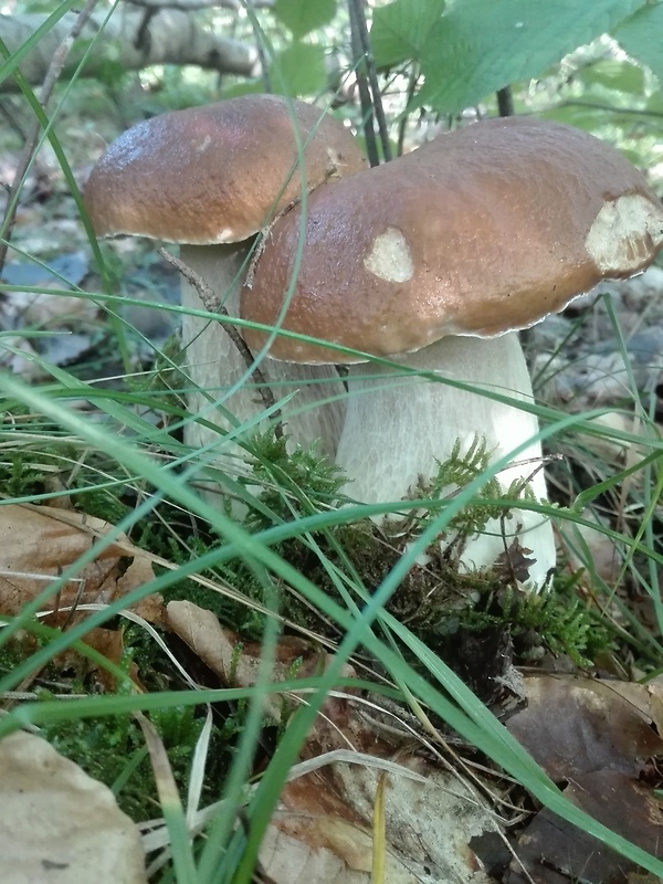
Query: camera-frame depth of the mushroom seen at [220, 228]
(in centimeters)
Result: 27.0
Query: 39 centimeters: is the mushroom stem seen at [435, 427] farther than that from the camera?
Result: no
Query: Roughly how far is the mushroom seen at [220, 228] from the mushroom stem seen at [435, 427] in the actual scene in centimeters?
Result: 8.7
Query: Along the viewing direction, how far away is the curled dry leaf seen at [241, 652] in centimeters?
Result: 22.2
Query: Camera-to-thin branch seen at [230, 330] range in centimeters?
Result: 25.5
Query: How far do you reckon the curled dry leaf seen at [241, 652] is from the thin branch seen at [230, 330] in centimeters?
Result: 8.9
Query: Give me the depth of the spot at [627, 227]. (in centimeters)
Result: 24.0
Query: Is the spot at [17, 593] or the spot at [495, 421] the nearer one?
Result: spot at [17, 593]
